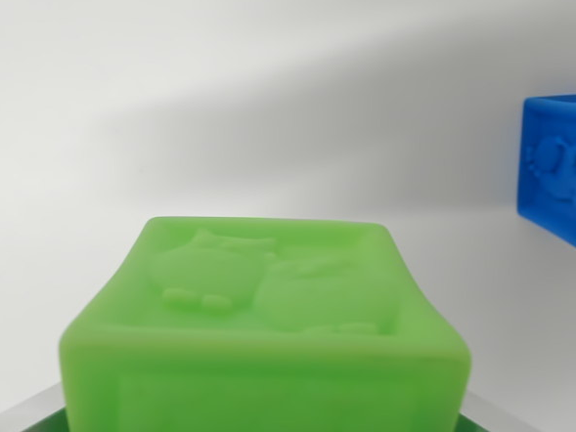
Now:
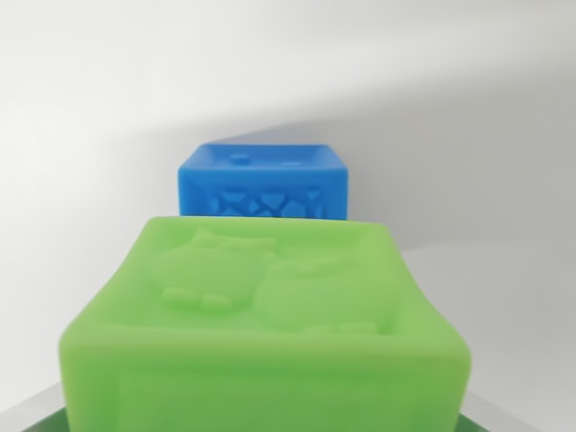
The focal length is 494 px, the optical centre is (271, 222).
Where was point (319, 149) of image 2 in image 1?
out of view
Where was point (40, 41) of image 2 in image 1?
[387, 15]
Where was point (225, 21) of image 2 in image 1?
out of view
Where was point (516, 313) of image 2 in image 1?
out of view
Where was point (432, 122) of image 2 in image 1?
out of view
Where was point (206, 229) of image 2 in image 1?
moved
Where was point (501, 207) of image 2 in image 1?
out of view
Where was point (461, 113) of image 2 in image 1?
out of view
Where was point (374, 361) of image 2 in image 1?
moved
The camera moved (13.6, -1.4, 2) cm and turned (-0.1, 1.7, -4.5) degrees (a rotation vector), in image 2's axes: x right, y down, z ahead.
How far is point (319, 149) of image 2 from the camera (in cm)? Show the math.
Same point in image 1: out of view, so can't triangulate
Depth: about 19.1 cm
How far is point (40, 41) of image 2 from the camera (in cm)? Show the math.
Same point in image 1: (387, 15)
Lens distortion: small
Without the rotation = (387, 15) rotated by (0.1, -1.7, 4.5) degrees = (387, 25)
Disparity in x = 387 - 40 = 347 px
Pixels from centre = 387 - 271 = 116 px
Depth = (focal length * move right - pixels from centre * move ahead) / disparity = (494 * 13.6 - 116 * 2) / 347 = (6718.4 - 232) / 347 = 6486.4 / 347 = 18.7 cm
